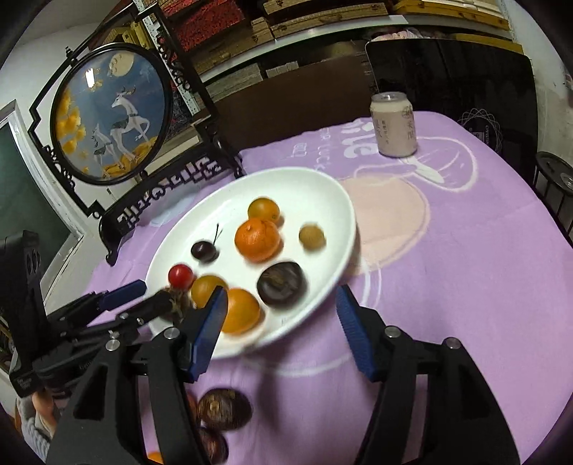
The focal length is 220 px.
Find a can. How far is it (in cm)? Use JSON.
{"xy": [390, 108], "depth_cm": 23.4}
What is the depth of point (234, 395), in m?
0.125
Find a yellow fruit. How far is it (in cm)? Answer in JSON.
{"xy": [203, 286], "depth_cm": 18.1}
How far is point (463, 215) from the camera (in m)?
0.166
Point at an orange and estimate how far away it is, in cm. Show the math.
Pixel: (257, 238)
Edge pixels: (237, 249), (277, 229)
Size in the image = √((277 − 237)² + (249 − 229)²) = 45 px
Real size ≈ 4.5 cm
Distance = focal length × real size / size in the image = 220 × 4.5 / 45 = 22.0 cm
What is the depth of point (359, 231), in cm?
21.2
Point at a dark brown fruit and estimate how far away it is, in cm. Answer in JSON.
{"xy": [224, 409], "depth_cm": 11.4}
